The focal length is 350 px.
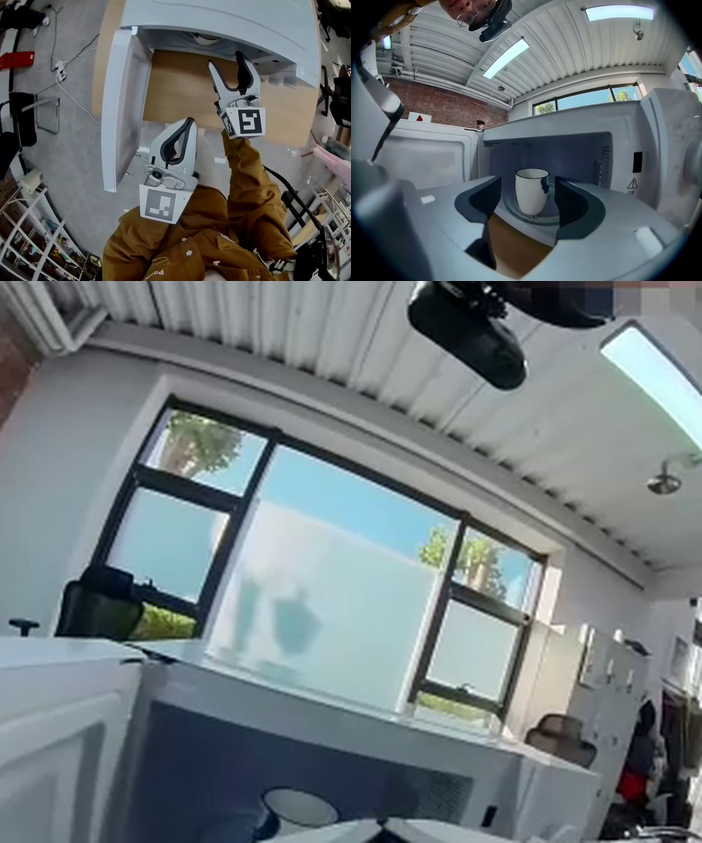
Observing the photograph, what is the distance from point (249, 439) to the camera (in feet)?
9.67

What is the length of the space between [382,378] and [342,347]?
34.0 cm

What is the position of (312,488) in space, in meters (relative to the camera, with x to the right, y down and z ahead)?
(-0.313, -0.605, 2.945)

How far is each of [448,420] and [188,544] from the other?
85.54 inches

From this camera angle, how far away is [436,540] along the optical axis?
303.9cm

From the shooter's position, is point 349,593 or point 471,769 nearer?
point 471,769

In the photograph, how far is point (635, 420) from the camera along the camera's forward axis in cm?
180.7

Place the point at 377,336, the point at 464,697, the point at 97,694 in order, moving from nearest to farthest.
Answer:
the point at 97,694 < the point at 377,336 < the point at 464,697

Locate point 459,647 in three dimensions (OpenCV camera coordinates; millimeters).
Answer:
(929, 703, 2842)

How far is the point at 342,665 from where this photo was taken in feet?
8.74

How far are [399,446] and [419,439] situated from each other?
0.566 ft

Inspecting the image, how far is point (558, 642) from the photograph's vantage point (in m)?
2.55

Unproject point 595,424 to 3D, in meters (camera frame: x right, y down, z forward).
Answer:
(1.525, -0.957, 2.013)

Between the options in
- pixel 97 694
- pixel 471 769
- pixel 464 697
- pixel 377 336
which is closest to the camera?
pixel 97 694

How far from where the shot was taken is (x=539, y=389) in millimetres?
2003

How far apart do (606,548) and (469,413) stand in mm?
1857

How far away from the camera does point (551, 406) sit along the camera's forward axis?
2.07 meters

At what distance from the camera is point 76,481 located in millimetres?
2239

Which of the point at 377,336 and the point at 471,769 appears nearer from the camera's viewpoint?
the point at 471,769

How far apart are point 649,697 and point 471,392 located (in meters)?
3.24

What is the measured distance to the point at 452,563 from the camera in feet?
9.84

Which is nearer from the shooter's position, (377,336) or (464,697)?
(377,336)

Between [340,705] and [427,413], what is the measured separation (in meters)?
2.74
